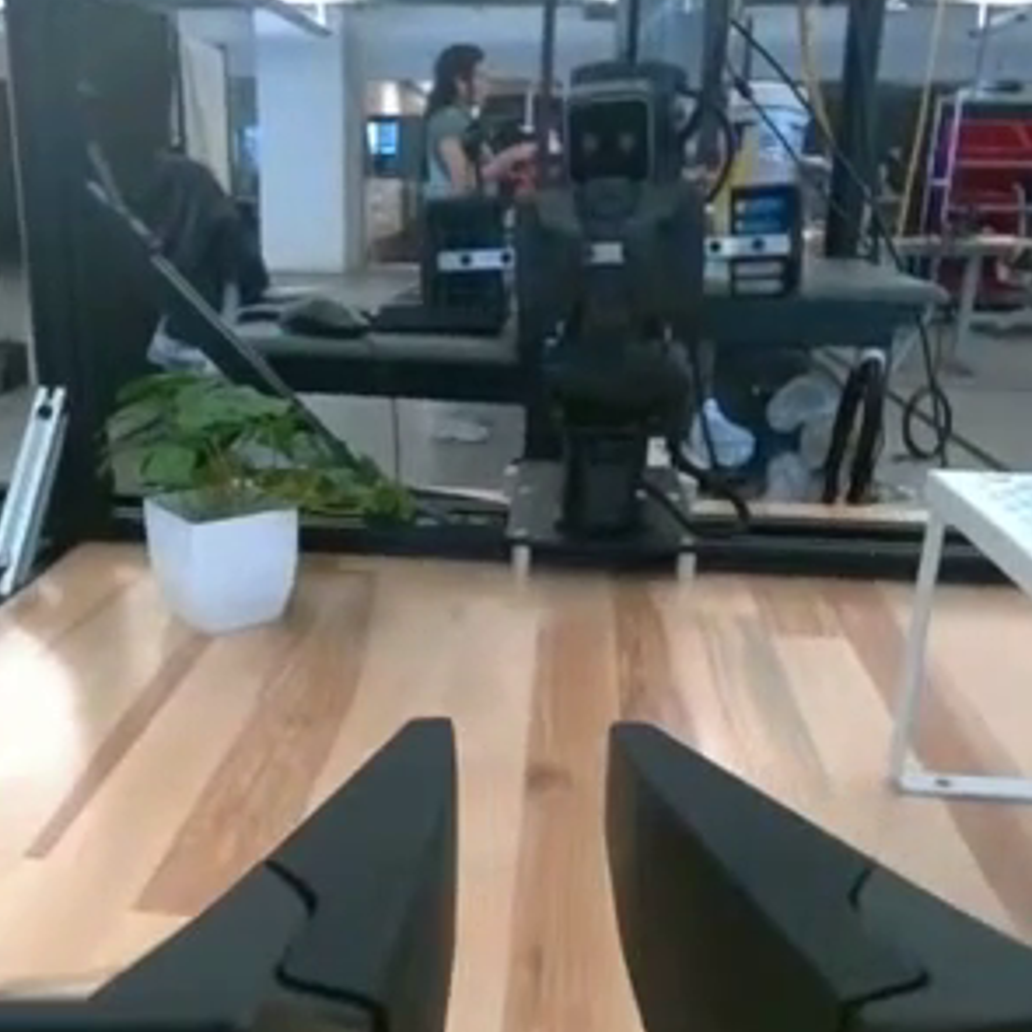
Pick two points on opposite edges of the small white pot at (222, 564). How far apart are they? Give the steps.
Physical size ≈ 8.1 cm
Edge pixels: (152, 566), (295, 574)
Size in pixels = √((295 - 152)² + (574 - 566)²) = 143 px
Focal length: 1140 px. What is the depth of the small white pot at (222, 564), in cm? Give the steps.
Distance from the camera = focal length · physical size / size in pixels = 1140 · 8.1 / 143 = 64.6 cm
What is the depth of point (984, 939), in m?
0.07
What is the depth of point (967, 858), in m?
0.43
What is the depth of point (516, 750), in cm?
51.5
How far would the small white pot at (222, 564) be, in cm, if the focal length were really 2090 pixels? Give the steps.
Distance from the camera = focal length · physical size / size in pixels = 2090 · 8.1 / 143 = 118.4 cm
